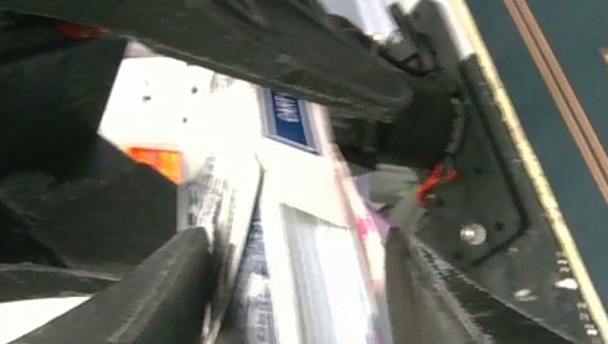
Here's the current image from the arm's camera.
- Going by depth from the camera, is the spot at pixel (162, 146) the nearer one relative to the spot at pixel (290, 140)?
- no
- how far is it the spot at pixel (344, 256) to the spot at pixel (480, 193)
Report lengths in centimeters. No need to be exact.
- 32 centimetres
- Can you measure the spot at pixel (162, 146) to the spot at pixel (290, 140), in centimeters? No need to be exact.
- 25 centimetres
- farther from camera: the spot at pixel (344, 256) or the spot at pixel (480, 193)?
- the spot at pixel (480, 193)
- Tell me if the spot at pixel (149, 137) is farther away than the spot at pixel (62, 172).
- yes
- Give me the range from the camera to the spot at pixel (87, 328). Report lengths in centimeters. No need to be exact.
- 9 centimetres
